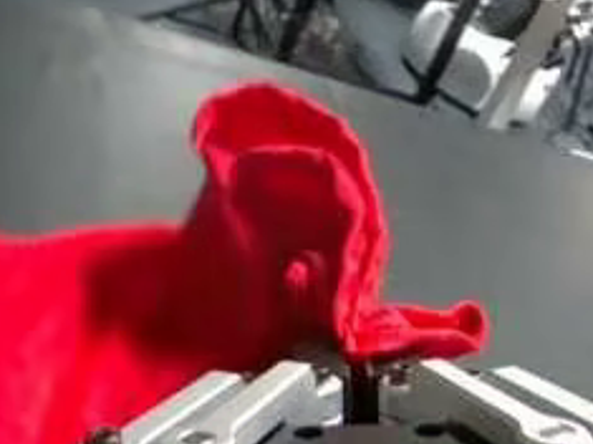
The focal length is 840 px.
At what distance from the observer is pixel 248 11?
2394 mm

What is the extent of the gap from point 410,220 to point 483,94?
242.1 cm

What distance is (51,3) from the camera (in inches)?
22.19

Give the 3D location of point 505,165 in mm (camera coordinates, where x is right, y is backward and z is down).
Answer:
(162, -639, -44)

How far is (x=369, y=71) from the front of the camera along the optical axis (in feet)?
9.462

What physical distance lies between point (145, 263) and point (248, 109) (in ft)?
0.242

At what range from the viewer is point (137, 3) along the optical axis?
2.618 metres

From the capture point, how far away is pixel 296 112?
0.278 m

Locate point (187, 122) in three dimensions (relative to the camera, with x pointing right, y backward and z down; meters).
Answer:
(-0.065, -0.504, -0.061)

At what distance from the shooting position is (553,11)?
1.741m

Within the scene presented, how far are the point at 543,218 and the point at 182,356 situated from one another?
1.210 feet

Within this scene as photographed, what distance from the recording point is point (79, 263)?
315mm

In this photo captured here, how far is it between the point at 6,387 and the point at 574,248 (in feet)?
1.336

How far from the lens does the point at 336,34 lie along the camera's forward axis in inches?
119.59

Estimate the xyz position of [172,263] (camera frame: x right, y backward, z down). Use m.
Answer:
(-0.045, -0.307, 0.015)

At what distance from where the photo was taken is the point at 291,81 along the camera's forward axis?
612 millimetres
